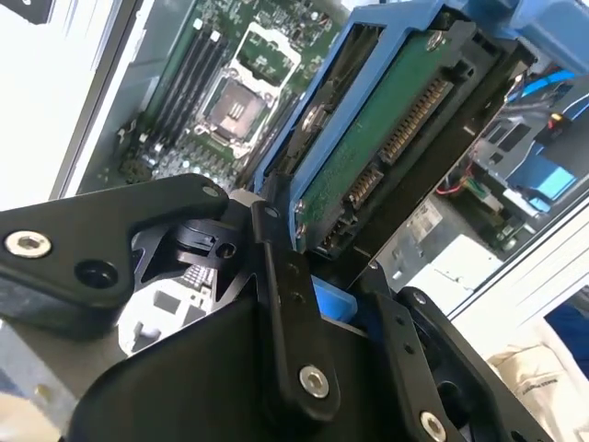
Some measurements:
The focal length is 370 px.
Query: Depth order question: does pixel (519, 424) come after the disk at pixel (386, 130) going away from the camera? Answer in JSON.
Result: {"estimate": false}
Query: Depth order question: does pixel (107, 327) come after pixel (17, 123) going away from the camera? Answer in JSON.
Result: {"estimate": false}
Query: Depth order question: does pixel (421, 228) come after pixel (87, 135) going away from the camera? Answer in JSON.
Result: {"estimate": true}
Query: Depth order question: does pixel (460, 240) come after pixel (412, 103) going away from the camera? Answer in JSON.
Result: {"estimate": true}
